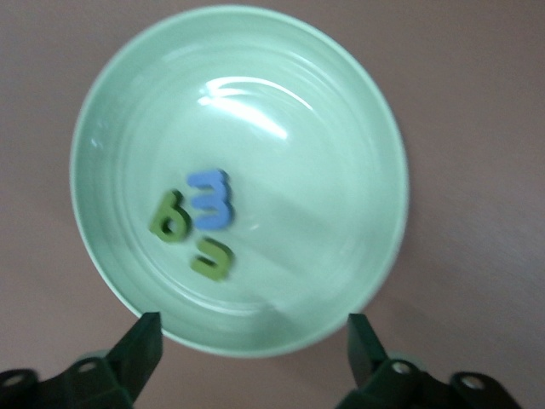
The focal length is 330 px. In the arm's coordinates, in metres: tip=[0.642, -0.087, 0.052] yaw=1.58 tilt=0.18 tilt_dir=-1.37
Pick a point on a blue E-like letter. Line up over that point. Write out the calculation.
Blue E-like letter: pixel (211, 201)
Going straight down, the gripper lands at: (272, 295)
Offset right in the picture ≈ -0.037 m
Offset up in the picture ≈ 0.061 m
Picture right, in the arm's axes = (cos(yaw), sin(yaw)) = (cos(1.58), sin(1.58)) = (-0.009, 1.000)
Picture up, in the arm's axes = (-sin(yaw), cos(yaw)) = (-1.000, -0.009)
Move = offset right × picture right + offset up × picture up = -0.037 × (-0.009, 1.000) + 0.061 × (-1.000, -0.009) = (-0.061, -0.038) m
Goal = tip + move = (0.642, -0.087) + (-0.061, -0.038) = (0.581, -0.125) m
Distance to move = √((-0.061)² + (-0.038)²) = 0.072 m
Lined up before moving (within 0.02 m)? 0.072 ≥ 0.02, so no
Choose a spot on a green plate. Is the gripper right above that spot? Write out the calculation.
Green plate: pixel (341, 170)
Going straight down, the gripper lands at: (272, 295)
Offset right in the picture ≈ 0.043 m
Offset up in the picture ≈ 0.079 m
Picture right, in the arm's axes = (cos(yaw), sin(yaw)) = (cos(1.58), sin(1.58)) = (-0.009, 1.000)
Picture up, in the arm's axes = (-sin(yaw), cos(yaw)) = (-1.000, -0.009)
Move = offset right × picture right + offset up × picture up = 0.043 × (-0.009, 1.000) + 0.079 × (-1.000, -0.009) = (-0.079, 0.042) m
Goal = tip + move = (0.642, -0.087) + (-0.079, 0.042) = (0.563, -0.045) m
Distance to move = √((-0.079)² + 0.042²) = 0.089 m
Lined up (within 0.02 m)? 0.089 ≥ 0.02, so no
